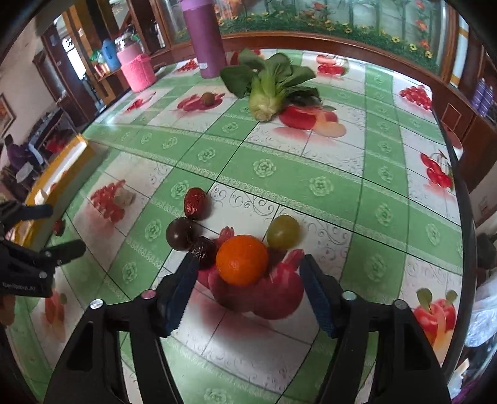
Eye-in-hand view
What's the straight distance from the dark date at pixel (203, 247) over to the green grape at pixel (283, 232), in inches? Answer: 2.3 inches
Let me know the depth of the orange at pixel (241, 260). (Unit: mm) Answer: 113 millimeters
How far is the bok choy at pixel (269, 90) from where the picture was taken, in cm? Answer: 20.3 centimeters
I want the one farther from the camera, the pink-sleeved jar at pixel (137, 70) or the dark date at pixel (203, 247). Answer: the pink-sleeved jar
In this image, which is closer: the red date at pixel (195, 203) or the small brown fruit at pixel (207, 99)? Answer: the red date
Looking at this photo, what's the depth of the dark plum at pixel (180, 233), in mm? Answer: 140 millimeters
